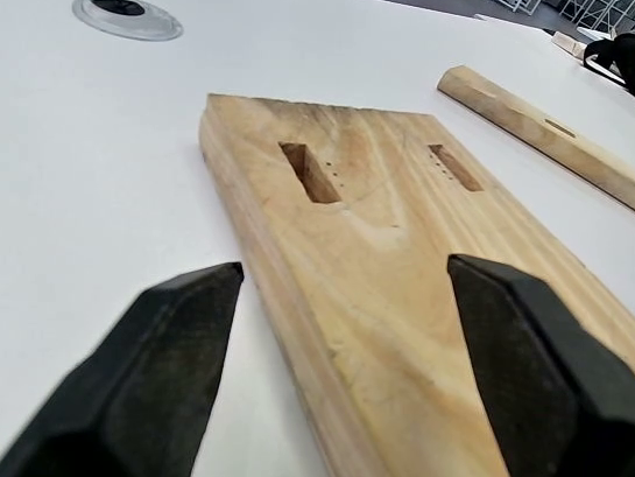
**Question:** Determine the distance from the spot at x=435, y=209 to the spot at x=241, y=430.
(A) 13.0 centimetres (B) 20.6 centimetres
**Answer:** A

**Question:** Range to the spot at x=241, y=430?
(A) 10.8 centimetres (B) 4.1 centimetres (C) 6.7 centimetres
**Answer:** A

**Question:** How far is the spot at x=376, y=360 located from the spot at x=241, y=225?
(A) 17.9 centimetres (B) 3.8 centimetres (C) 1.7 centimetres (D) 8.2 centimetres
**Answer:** D

